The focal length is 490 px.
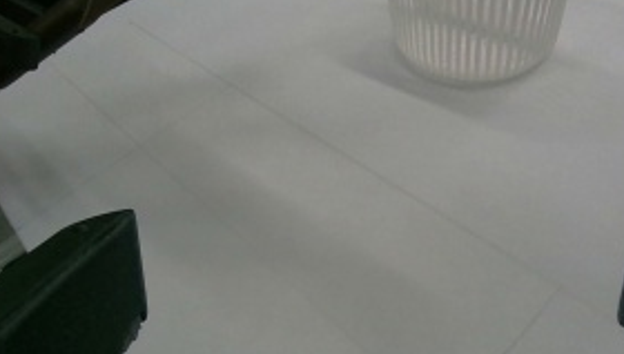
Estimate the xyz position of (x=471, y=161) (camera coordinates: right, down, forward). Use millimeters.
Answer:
(103, -10, 310)

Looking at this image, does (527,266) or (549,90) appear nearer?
(527,266)

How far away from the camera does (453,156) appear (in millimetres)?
316

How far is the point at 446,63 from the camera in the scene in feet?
1.161

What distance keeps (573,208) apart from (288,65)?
0.259 metres

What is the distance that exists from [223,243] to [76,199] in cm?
13.6

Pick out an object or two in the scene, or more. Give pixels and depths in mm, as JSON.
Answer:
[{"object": "basket", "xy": [475, 3], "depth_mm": 307}]

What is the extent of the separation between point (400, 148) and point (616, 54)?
0.586 feet

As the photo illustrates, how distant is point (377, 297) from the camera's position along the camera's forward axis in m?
0.261

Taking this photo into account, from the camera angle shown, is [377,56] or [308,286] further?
[377,56]

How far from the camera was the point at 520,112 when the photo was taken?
1.082 feet

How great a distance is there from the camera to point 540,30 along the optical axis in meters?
0.324

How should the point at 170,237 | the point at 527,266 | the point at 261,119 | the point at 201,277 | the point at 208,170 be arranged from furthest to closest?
the point at 261,119
the point at 208,170
the point at 170,237
the point at 201,277
the point at 527,266

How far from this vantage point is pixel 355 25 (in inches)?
17.68

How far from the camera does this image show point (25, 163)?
1.352ft

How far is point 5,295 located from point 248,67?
39.5 cm

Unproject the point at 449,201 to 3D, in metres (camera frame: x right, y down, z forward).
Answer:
(0.084, 0.015, 0.293)

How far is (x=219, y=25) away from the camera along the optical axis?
50.2 centimetres
